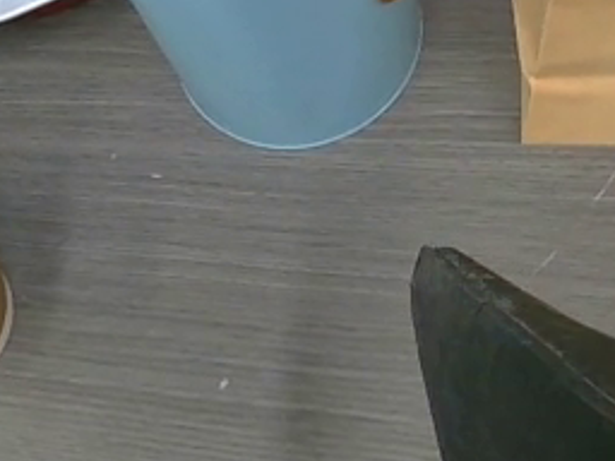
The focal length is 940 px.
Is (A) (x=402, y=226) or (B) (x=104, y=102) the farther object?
(B) (x=104, y=102)

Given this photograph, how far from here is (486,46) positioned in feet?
1.269

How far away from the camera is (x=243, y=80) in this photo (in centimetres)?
32.9

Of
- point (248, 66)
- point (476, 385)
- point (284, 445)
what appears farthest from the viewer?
point (284, 445)

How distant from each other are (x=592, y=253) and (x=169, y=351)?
6.35 inches

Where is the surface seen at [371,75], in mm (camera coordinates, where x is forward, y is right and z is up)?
(350, 23, 57)

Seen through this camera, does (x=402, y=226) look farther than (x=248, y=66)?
Yes

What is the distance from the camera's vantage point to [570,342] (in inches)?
4.17

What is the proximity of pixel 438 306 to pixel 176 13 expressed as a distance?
17.8cm

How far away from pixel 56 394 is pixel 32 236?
68mm

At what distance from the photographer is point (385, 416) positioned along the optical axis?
0.350 meters

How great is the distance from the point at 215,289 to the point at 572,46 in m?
0.161

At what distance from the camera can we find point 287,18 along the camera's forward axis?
0.287m

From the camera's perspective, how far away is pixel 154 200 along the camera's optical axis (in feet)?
1.268

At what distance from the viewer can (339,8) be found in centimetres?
29.6

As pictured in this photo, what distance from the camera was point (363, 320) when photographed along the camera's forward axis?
361 millimetres

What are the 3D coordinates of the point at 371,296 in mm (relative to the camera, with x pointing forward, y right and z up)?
(363, 23, -24)

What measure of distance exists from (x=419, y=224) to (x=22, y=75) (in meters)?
0.189

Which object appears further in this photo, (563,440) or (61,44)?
(61,44)

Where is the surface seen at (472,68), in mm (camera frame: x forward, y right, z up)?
(385, 65, 66)

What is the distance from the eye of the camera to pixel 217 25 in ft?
0.947

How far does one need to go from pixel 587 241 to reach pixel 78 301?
0.197 meters

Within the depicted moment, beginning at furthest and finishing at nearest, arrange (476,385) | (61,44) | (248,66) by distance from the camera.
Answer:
(61,44), (248,66), (476,385)
